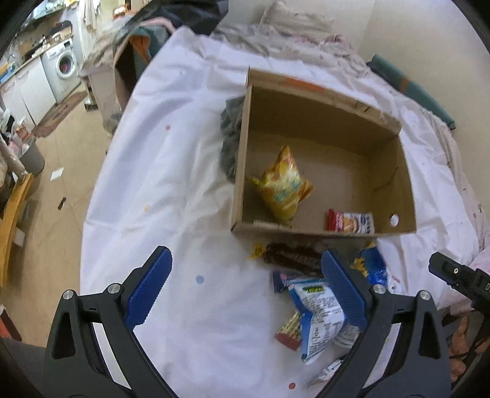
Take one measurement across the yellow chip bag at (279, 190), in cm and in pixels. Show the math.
Actual span ≈ 5.8 cm
Opposite edges: (264, 202), (301, 175)
Apparent span = √((301 - 264)² + (202 - 175)²) = 46 px
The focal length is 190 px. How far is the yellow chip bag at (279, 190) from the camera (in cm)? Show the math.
Depth = focal length × actual span / apparent span = 190 × 5.8 / 46 = 24.0 cm
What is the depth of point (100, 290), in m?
0.17
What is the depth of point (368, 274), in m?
0.20
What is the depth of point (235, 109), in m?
0.33
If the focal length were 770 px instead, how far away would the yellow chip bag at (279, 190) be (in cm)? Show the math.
Depth = focal length × actual span / apparent span = 770 × 5.8 / 46 = 97.1 cm
